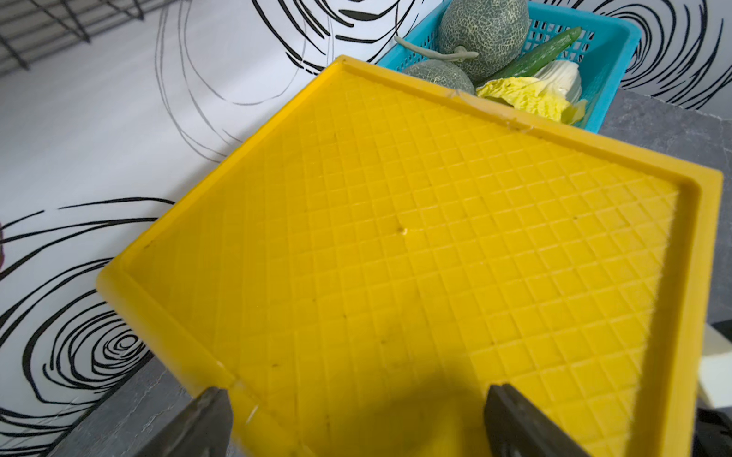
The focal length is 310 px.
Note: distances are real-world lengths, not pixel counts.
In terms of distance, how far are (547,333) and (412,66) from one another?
0.343 m

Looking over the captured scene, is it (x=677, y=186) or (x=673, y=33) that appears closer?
(x=677, y=186)

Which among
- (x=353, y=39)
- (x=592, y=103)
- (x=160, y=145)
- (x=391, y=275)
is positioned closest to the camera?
(x=391, y=275)

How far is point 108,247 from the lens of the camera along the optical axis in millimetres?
279

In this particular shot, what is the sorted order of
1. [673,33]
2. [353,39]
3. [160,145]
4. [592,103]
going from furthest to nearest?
[673,33] → [353,39] → [592,103] → [160,145]

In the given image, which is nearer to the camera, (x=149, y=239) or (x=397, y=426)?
(x=397, y=426)

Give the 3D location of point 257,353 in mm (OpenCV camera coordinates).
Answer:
(-39, 42, 111)

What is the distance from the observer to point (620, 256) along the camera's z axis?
0.122m

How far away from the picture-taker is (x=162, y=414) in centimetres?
30.6

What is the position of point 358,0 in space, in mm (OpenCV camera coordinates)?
(-10, -255, 365)

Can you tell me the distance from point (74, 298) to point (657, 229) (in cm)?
41.6

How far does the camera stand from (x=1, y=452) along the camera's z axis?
28.2cm

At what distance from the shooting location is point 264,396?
0.340 ft

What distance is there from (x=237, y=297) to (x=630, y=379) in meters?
0.138

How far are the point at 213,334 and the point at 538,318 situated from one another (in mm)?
119

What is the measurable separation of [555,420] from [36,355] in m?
0.401

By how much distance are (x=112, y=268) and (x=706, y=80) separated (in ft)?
2.476

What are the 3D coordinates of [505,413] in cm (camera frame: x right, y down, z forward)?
(3.7, 4.7, 8.6)

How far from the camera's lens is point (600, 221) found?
131 mm

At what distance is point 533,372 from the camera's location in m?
0.104

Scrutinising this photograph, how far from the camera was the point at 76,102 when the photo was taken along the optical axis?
0.214 metres

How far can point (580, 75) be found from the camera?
42.9 cm
